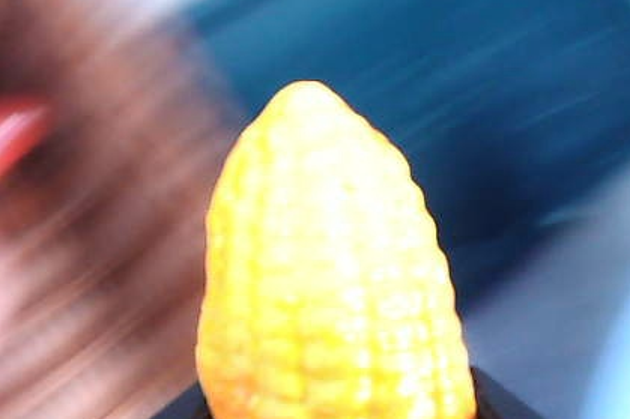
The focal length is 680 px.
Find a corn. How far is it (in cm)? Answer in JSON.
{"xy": [339, 376], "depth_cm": 9.6}
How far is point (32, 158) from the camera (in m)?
0.242
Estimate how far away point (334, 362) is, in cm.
9.6
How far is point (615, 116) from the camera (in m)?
0.347
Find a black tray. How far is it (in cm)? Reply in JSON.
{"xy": [456, 89], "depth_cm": 32.1}
